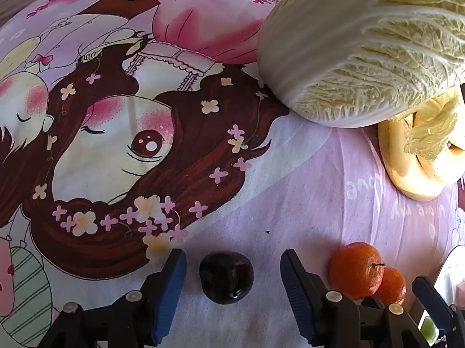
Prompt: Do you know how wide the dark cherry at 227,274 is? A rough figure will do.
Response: Approximately 3 cm.

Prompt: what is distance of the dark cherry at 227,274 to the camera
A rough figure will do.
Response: Approximately 11 cm.

